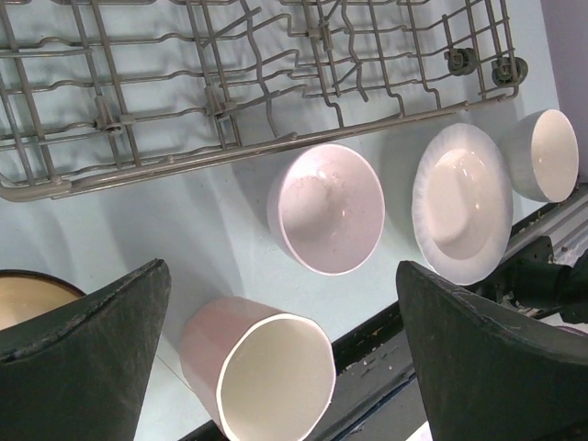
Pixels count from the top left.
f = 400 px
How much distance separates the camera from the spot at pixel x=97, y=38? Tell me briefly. The range from the camera to the spot at pixel x=97, y=38 is 0.283 m.
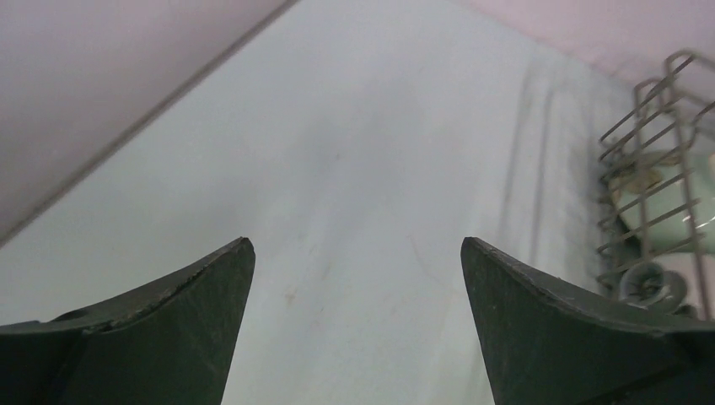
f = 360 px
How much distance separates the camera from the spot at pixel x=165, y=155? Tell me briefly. The range from the camera to the spot at pixel x=165, y=155 is 0.282 m.
